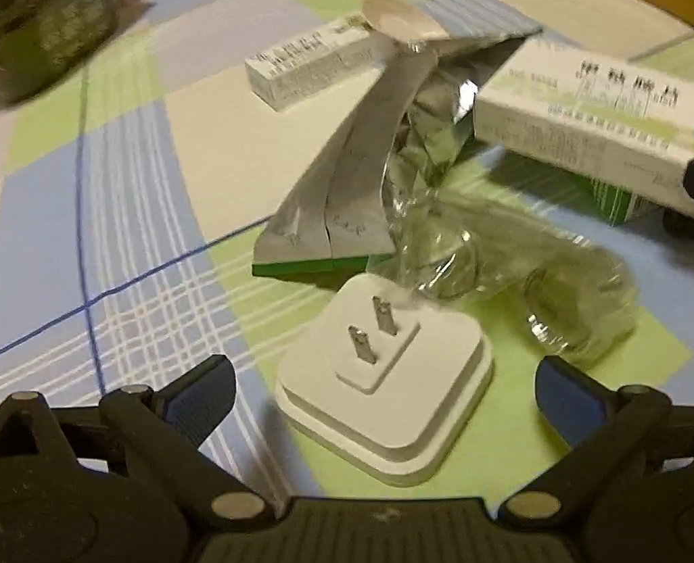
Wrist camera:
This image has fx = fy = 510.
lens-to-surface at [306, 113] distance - 12 in.
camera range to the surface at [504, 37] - 9 in.
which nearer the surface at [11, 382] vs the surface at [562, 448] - The surface at [562, 448].
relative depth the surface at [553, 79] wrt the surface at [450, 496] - 2 in.
